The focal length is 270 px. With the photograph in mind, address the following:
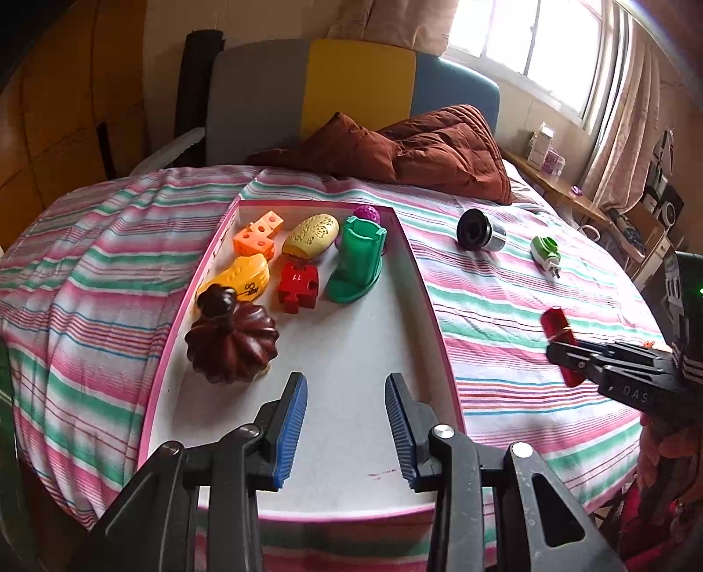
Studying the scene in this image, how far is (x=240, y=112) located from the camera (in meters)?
0.737

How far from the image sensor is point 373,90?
2.318 ft

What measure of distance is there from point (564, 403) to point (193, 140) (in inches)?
44.93

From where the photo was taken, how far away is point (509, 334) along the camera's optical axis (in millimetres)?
241

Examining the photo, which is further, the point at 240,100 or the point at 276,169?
the point at 240,100

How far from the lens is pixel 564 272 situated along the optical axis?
0.363 m

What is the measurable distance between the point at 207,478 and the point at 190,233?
0.302 m

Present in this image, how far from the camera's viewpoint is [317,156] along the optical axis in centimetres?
39.4

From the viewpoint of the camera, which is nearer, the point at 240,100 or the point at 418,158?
the point at 418,158

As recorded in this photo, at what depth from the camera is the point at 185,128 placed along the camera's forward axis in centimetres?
78.2

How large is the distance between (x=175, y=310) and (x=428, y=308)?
8.19 inches

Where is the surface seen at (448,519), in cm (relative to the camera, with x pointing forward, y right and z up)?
(4.3, 2.3, -4.7)

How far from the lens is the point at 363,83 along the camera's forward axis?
68.8 centimetres

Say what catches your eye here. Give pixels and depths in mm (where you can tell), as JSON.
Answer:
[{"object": "green boot-shaped toy", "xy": [358, 264], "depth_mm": 223}, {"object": "rumpled brown quilt", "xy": [404, 150]}, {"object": "orange holed block", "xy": [257, 236], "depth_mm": 248}, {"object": "shallow pink-rimmed tray", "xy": [351, 367], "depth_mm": 192}, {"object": "purple ball", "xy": [368, 214]}]

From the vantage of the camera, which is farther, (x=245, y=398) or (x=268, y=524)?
(x=245, y=398)

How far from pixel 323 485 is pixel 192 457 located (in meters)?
0.097

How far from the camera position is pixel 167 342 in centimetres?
15.2

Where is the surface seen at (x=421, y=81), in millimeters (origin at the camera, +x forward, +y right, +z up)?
(683, 269, 801)
